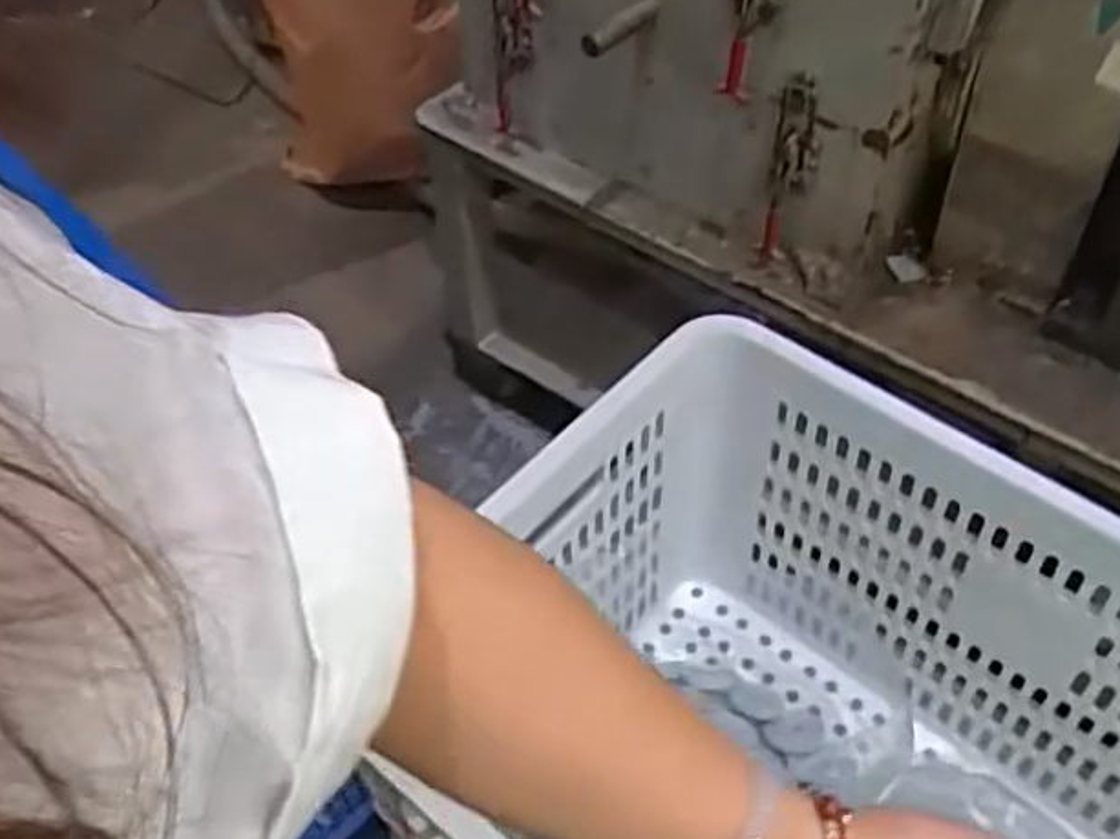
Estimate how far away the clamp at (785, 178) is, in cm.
93.3
